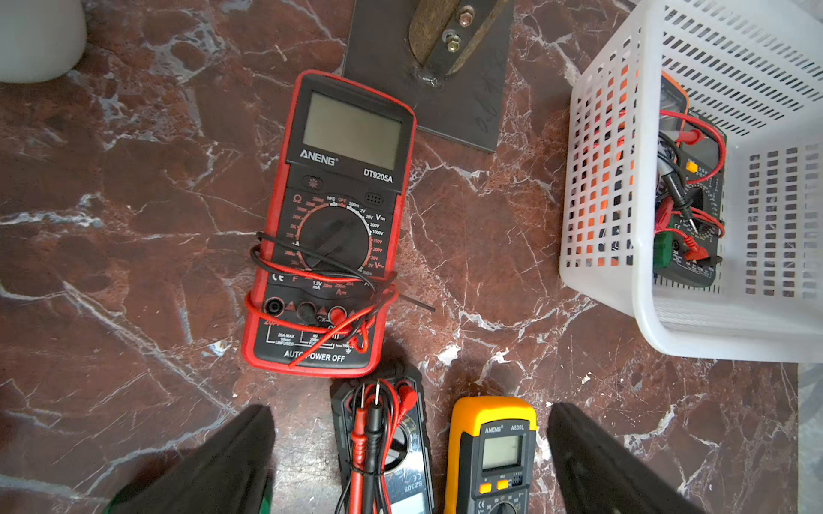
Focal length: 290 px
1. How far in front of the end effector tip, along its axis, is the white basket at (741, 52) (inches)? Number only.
9.5
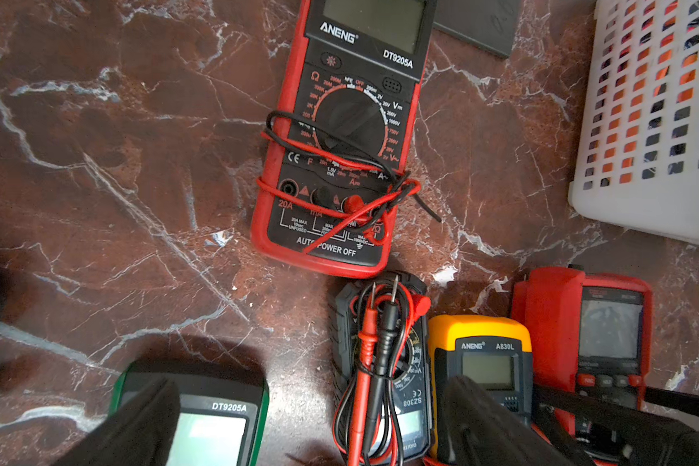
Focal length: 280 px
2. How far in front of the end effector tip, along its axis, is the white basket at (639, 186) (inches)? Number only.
4.5
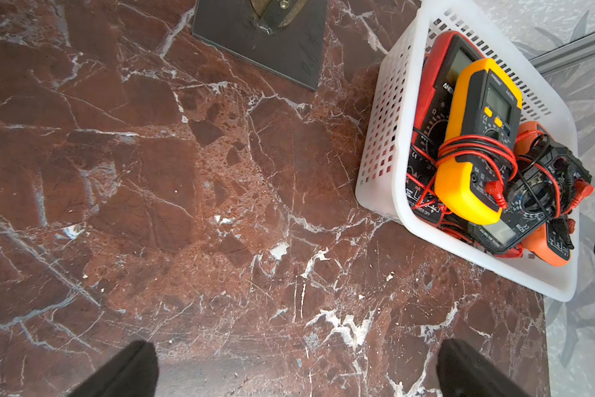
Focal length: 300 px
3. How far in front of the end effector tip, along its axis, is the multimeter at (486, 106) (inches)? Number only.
8.4
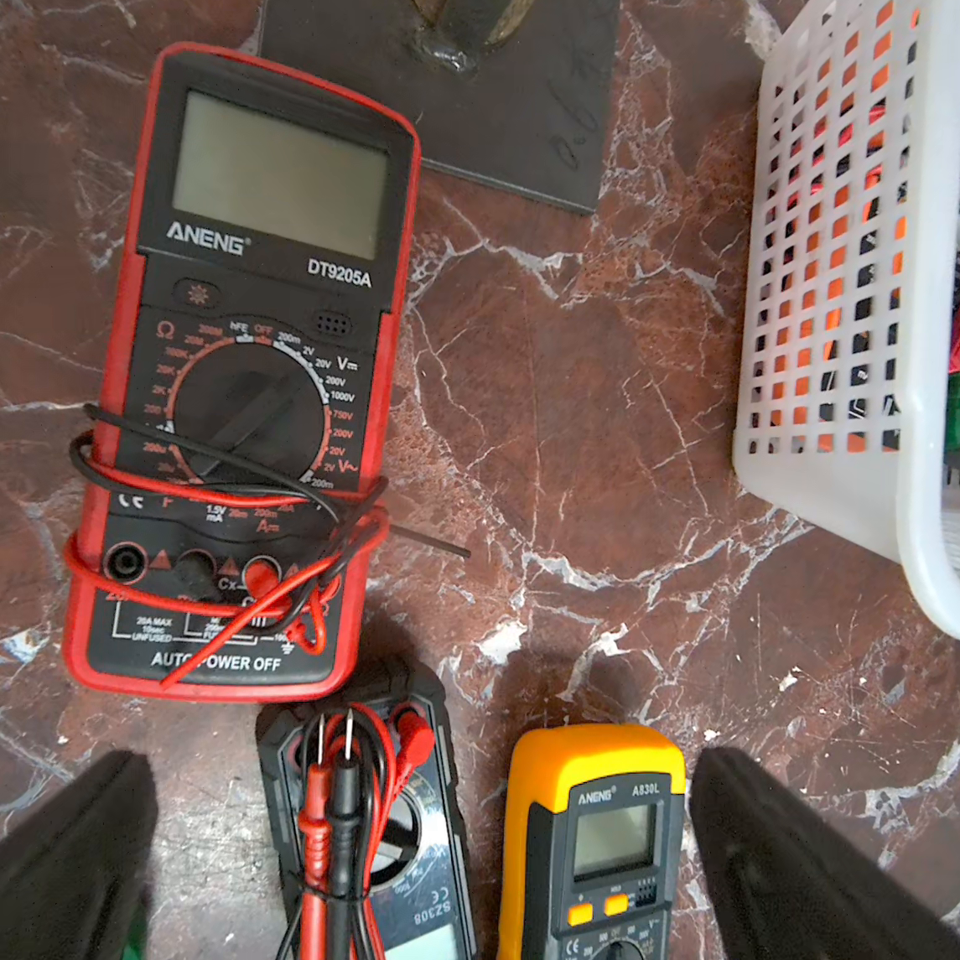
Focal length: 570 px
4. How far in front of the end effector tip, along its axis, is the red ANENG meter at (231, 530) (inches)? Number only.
3.2
